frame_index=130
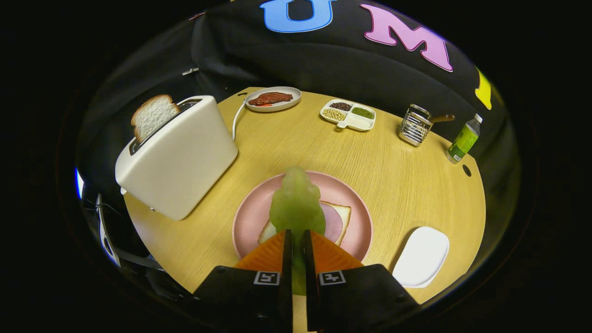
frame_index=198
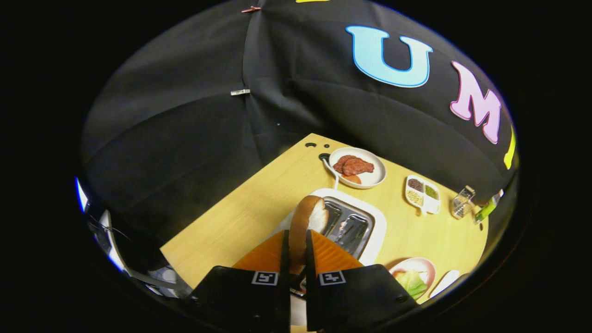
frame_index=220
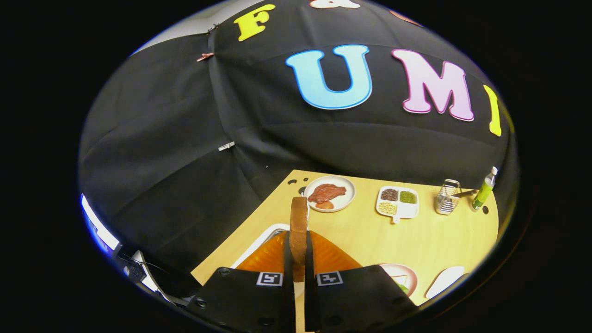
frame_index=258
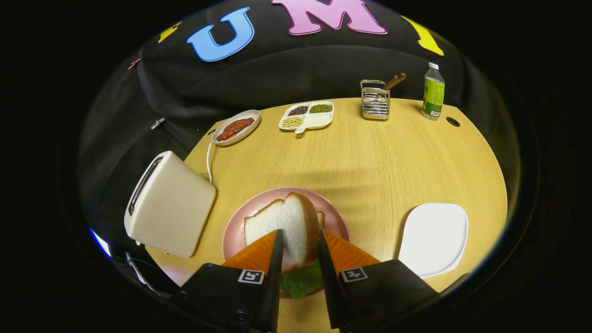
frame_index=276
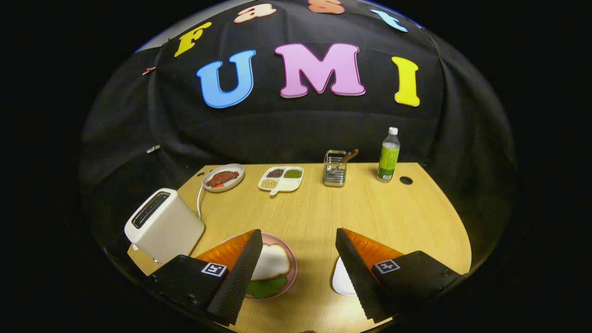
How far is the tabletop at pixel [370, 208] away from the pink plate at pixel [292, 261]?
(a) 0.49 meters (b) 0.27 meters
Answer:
b
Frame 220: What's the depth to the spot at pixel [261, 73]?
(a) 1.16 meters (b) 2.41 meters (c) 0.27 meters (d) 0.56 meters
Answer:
d
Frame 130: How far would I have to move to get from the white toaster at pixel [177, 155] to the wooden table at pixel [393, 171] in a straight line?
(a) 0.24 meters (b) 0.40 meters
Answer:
b
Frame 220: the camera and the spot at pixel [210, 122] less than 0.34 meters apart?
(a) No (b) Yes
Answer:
a
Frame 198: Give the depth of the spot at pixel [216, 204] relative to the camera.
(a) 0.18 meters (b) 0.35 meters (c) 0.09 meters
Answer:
b
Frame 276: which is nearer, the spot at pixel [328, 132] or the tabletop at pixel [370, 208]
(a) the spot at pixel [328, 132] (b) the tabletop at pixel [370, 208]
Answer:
b
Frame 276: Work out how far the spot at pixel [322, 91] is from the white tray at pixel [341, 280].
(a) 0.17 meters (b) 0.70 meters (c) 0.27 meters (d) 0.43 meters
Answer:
b
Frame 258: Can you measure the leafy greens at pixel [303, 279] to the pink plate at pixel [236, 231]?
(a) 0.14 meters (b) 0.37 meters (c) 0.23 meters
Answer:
a
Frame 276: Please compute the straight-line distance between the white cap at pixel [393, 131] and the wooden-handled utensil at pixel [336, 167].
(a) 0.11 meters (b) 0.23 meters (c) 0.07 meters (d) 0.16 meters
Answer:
b
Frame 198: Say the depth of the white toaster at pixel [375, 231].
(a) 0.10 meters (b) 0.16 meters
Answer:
b
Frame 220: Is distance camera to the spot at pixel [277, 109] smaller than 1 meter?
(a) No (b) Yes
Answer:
b
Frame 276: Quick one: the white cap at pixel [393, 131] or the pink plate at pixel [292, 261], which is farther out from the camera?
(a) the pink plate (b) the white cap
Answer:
b
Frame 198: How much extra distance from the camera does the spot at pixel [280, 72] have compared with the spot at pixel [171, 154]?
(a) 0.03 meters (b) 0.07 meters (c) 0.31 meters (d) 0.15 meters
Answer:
d
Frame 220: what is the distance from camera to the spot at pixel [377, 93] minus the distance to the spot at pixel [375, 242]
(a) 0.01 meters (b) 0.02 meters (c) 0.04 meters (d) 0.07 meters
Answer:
d
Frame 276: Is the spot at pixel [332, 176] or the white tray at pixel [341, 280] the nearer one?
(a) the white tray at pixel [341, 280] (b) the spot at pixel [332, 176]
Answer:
a
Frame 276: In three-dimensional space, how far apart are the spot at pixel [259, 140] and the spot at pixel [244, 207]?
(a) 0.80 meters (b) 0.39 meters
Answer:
b
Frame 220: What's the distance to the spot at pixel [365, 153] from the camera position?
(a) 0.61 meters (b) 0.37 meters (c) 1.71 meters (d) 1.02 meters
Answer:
a
